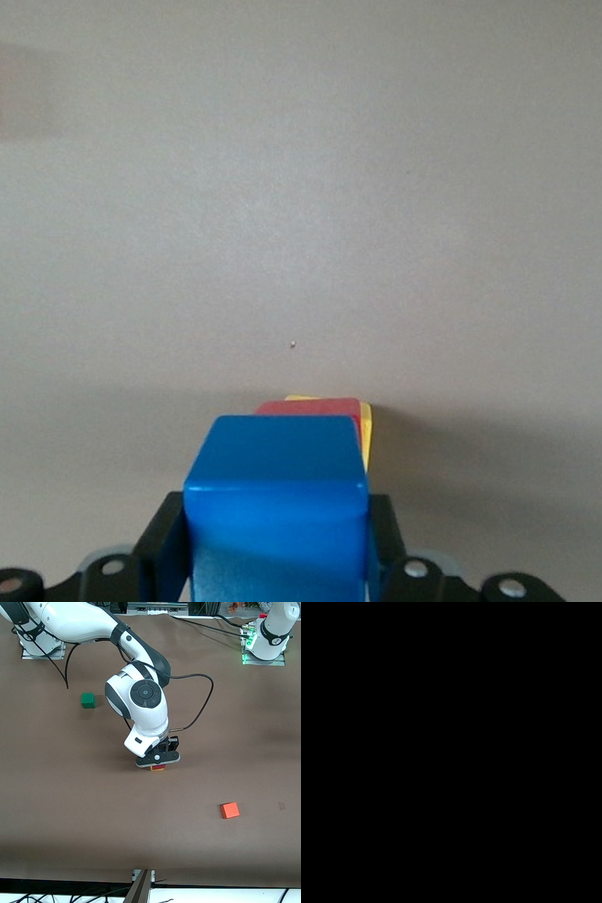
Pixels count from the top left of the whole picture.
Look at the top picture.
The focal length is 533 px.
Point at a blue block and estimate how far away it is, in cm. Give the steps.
Location: (277, 542)
Edges: (189, 535), (367, 520)
Size in the image = sqrt((367 - 189)**2 + (535 - 520)**2) = 179 px
Real size ~ 4.7 cm
Depth = focal length * real size / size in the image = 533 * 4.7 / 179 = 14.0 cm
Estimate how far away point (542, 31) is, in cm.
30.0
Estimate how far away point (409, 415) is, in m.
0.315
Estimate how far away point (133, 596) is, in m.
0.106
